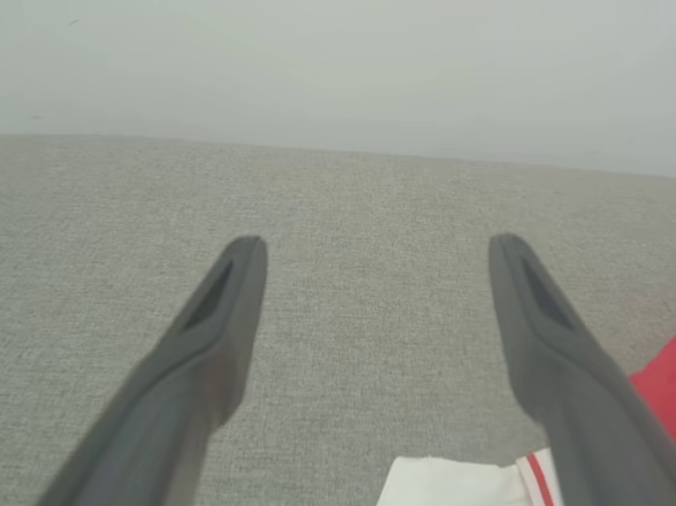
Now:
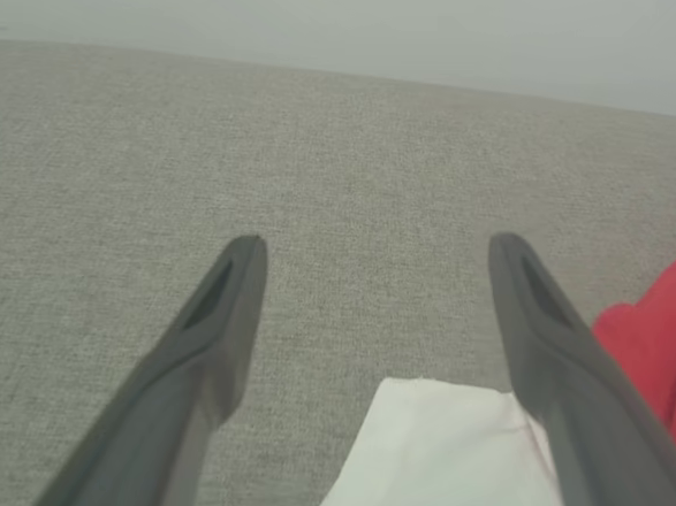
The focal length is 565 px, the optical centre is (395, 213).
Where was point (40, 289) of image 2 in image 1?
[95, 381]
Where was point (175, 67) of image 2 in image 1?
[199, 156]
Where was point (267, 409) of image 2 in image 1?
[300, 487]
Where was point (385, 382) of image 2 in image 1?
[397, 461]
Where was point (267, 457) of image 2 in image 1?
out of view
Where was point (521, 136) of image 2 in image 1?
[519, 210]
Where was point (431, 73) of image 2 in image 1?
[434, 142]
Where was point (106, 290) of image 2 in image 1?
hidden
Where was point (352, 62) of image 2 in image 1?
[360, 136]
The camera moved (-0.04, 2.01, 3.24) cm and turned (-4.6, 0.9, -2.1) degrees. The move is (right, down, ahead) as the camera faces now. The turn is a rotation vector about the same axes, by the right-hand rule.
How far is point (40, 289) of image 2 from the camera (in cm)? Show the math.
Match in image 1: (95, 381)
Lens distortion: small
With the camera's turn undone = (95, 381) rotated by (4.6, -0.9, 2.1) degrees = (84, 323)
Shift in x = 84 - 40 = 44 px
Pixels from centre = 84 - 395 = -311 px
Depth = (focal length * move right - pixels from centre * move ahead) / shift = (565 * (-0.04) - (-311) * 3.24) / 44 = (-22.6 - (-1007.64)) / 44 = 985.04 / 44 = 22.4 cm
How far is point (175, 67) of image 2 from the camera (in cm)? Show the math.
Match in image 1: (199, 156)
Lens distortion: small
With the camera's turn undone = (199, 156) rotated by (4.6, -0.9, 2.1) degrees = (190, 102)
Shift in y = 102 - 67 = 35 px
Pixels from centre = 102 - 213 = -111 px
Depth = (focal length * move down - pixels from centre * move ahead) / shift = (565 * 2.01 - (-111) * 3.24) / 35 = (1135.65 - (-359.64)) / 35 = 1495.29 / 35 = 42.7 cm
